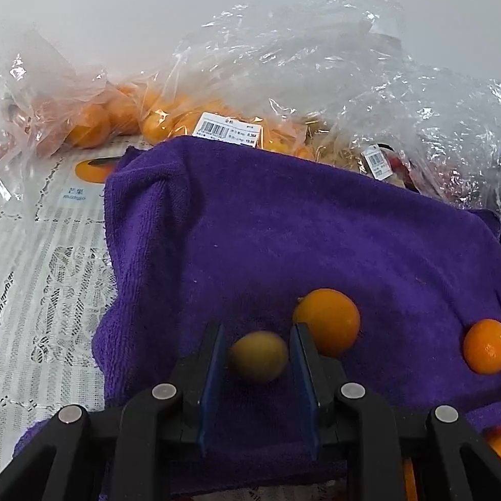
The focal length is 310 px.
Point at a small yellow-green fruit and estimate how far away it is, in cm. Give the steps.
Location: (258, 355)
Edges: (242, 377), (276, 334)
Apparent size = sqrt((276 - 242)^2 + (377 - 334)^2) = 55 px
Physical size: about 2.4 cm
Depth = focal length * physical size / apparent size = 310 * 2.4 / 55 = 13.5 cm
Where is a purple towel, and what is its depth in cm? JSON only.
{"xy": [313, 234], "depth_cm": 22.8}
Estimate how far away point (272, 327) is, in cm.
16.2
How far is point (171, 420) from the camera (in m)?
0.07
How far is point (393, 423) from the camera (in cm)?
6.2
